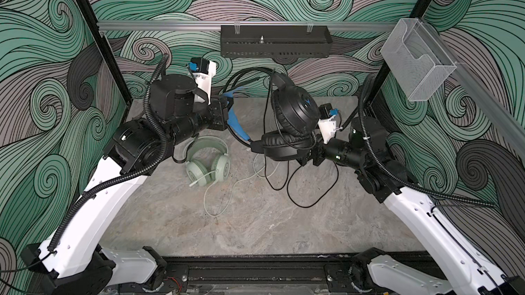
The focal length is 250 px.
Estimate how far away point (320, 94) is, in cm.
128.1
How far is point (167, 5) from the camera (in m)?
0.943
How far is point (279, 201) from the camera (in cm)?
91.2
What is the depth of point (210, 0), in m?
0.935
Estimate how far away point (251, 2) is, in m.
0.931
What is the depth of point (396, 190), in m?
0.487
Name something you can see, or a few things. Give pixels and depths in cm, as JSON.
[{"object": "aluminium horizontal rail", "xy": [108, 26], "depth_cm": 96.9}]
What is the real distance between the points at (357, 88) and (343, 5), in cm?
45.9
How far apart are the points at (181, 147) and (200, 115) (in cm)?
59.3
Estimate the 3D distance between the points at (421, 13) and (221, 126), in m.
0.919
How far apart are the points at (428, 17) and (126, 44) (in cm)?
116.7
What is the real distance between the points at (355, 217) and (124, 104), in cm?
112.7
